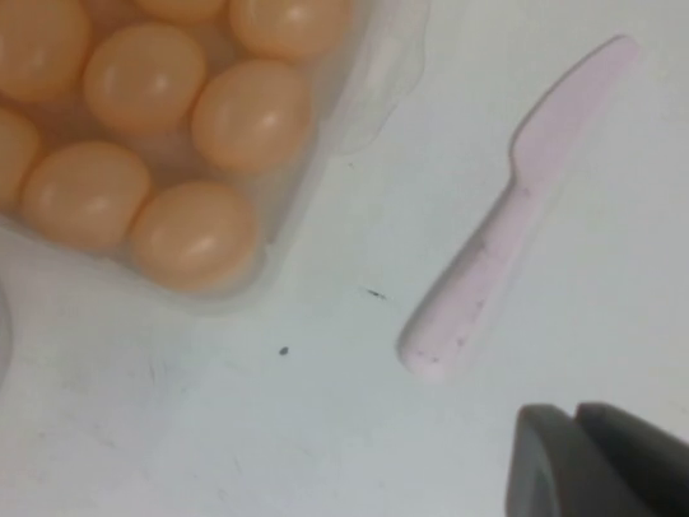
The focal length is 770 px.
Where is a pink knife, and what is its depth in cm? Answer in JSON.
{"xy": [511, 210], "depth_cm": 33.7}
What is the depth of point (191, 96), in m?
0.31
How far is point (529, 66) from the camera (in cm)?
34.3
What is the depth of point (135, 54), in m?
0.31
